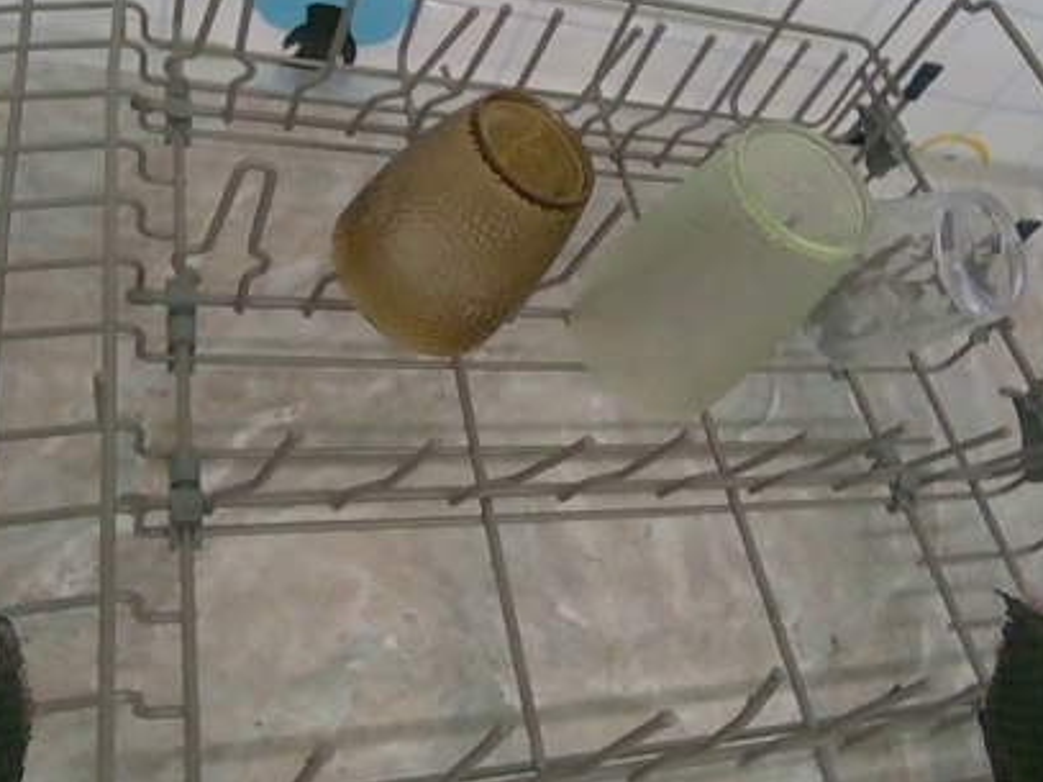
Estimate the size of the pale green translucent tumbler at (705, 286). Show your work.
True span: about 12.9 cm
Edge pixels: (600, 380), (847, 161)
Span in the image = sqrt((847 - 600)^2 + (380 - 161)^2) = 330 px
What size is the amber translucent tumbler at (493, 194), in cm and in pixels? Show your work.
True span: about 9.7 cm
Edge pixels: (369, 320), (564, 124)
Span in the image = sqrt((564 - 369)^2 + (320 - 124)^2) = 276 px
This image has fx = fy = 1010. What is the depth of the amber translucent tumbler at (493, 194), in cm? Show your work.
Distance = focal length * true span / span in the image = 1010 * 9.7 / 276 = 35.5 cm
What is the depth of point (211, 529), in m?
0.37
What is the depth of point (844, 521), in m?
0.47
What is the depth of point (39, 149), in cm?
43.0
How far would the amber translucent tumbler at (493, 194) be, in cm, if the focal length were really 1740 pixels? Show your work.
Distance = focal length * true span / span in the image = 1740 * 9.7 / 276 = 61.2 cm
